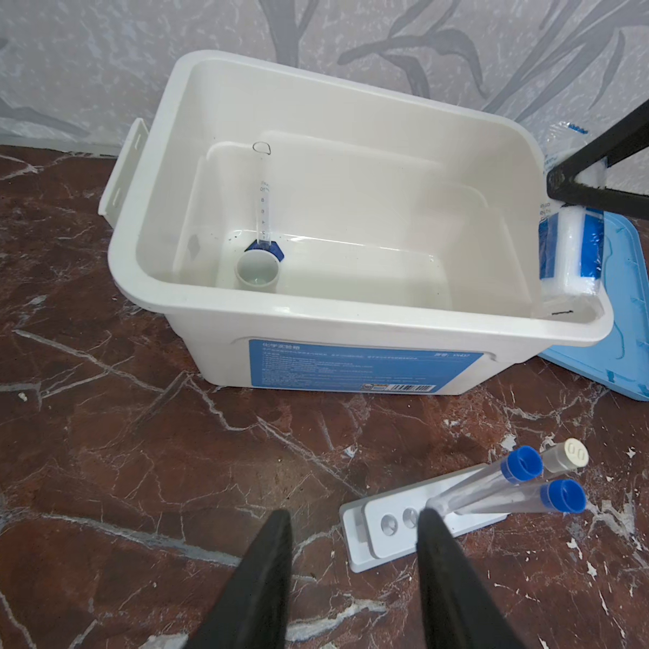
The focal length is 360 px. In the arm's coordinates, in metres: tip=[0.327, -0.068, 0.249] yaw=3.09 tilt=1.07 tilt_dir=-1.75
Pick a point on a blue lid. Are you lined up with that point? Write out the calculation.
Blue lid: at (564, 496)
Spot straight below the gripper: (280, 567)
Offset right in the image: about 0.140 m
Offset up in the image: about 0.026 m
Image right, in the arm's axes = (cos(yaw), sin(yaw)) = (cos(3.09), sin(3.09)) = (-0.999, 0.052)
Image up, in the arm's axes = (-sin(yaw), cos(yaw)) = (-0.052, -0.999)
Move = offset right * image right + offset up * image up = 0.140 * (-0.999, 0.052) + 0.026 * (-0.052, -0.999) = (-0.141, -0.019) m
Target = tip + move = (0.327, -0.068) + (-0.141, -0.019) = (0.186, -0.087) m
Distance to move = sqrt((-0.141)^2 + (-0.019)^2) = 0.142 m
Lined up (within 0.02 m)? 0.142 >= 0.02, so no
